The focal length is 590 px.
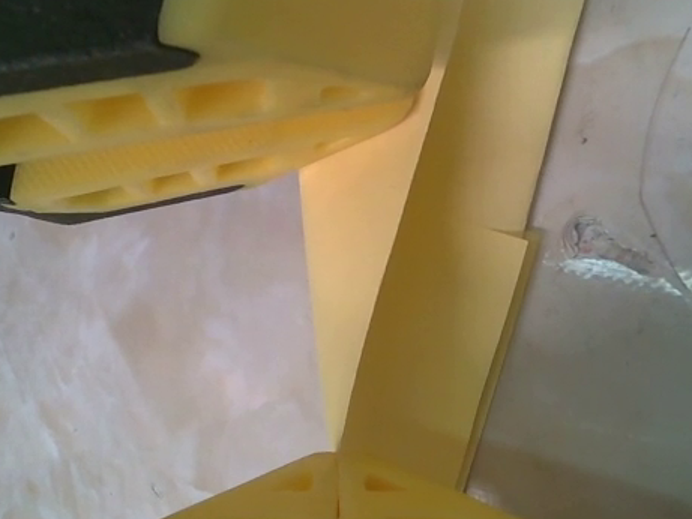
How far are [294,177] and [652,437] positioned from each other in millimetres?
87

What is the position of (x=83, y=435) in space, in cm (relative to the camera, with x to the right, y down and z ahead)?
(-8.6, 5.8, 19.1)

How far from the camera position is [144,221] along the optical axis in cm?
17.4

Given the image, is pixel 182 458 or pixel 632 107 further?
pixel 182 458

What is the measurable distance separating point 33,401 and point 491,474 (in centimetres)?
18.3

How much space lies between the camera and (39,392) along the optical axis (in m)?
0.213

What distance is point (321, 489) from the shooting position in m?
0.077

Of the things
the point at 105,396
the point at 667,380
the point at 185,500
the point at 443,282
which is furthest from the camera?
the point at 105,396

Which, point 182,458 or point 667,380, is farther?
point 182,458

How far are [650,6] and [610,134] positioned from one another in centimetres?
1.9

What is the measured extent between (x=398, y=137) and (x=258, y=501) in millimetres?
69

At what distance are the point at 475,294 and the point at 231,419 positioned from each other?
73 mm

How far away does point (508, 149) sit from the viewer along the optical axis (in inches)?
3.93

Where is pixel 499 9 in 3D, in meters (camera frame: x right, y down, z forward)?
(0.027, -0.043, 0.102)

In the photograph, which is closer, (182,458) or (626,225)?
(626,225)

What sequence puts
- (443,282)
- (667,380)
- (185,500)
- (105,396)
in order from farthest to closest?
(105,396) → (185,500) → (443,282) → (667,380)

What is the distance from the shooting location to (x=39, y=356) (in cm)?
21.5

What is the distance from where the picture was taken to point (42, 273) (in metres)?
0.217

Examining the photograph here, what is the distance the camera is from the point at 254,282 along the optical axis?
0.141 m

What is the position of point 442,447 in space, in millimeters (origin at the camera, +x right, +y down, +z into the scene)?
(17, 33, 103)

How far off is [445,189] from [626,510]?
0.058 m

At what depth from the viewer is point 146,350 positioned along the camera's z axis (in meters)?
0.169

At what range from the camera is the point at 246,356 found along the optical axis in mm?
141
